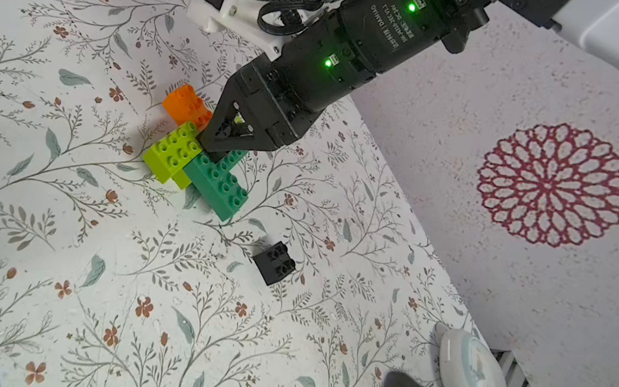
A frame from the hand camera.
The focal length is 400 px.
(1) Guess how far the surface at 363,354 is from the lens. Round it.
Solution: 20 inches
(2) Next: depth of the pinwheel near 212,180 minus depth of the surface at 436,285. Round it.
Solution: -13 inches
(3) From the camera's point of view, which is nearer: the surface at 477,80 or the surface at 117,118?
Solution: the surface at 117,118
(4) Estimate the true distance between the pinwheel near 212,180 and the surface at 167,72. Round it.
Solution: 6 inches
